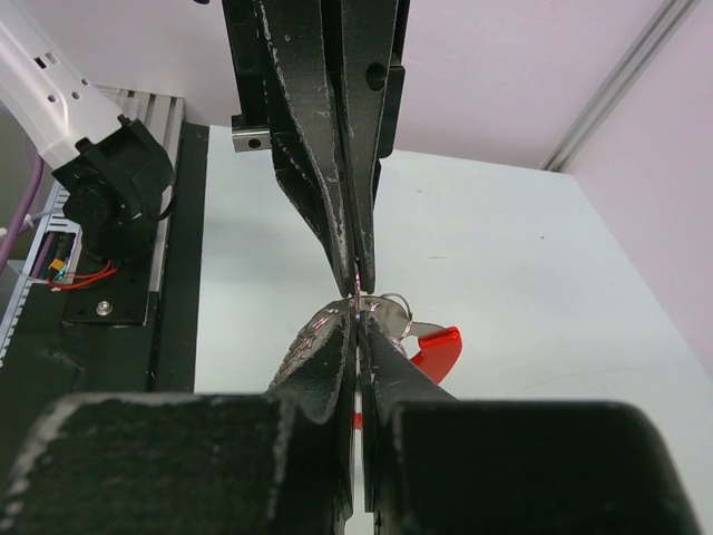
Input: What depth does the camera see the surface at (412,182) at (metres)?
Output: 0.722
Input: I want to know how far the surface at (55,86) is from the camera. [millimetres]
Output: 347
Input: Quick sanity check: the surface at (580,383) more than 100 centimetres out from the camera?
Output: No.
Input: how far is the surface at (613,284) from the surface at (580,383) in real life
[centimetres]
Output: 23.0
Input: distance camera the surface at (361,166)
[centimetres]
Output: 16.8
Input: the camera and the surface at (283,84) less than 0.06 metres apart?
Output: No.
